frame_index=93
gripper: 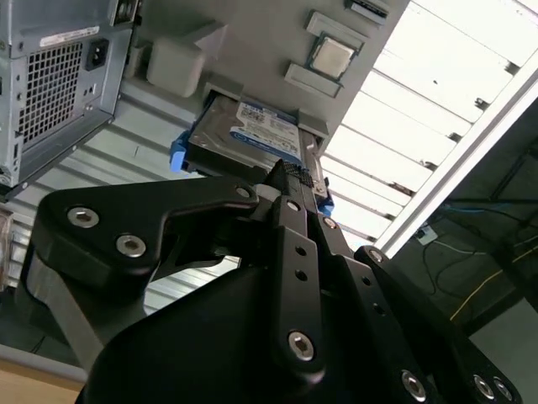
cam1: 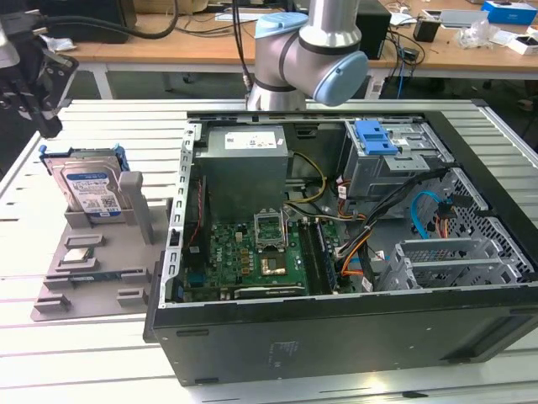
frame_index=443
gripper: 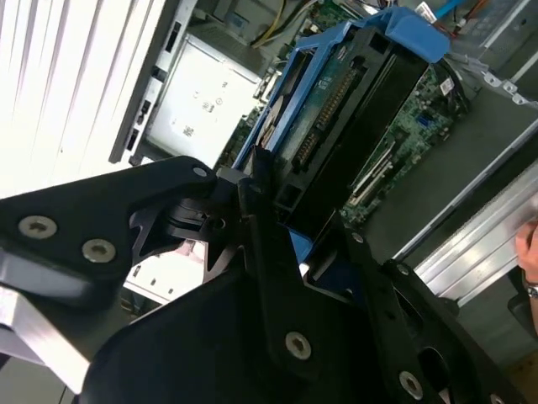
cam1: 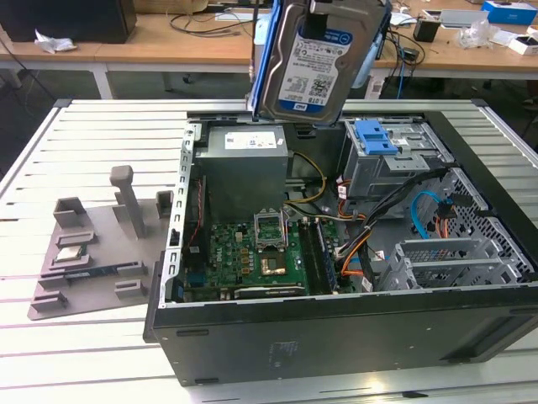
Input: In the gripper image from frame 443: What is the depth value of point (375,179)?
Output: 49.6 cm
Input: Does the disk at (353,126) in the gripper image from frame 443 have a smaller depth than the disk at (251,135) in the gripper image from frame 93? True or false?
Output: true
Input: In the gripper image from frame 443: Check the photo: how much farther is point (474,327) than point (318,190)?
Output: 176.8 cm
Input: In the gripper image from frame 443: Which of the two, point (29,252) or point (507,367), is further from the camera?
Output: point (507,367)
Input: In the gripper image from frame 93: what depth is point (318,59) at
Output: 31.4 cm
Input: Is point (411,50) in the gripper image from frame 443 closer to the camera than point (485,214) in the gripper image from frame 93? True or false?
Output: true
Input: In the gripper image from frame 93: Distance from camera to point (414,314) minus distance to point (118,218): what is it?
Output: 2.0 cm
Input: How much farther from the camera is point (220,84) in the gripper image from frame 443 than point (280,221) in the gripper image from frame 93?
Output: 21.1 cm
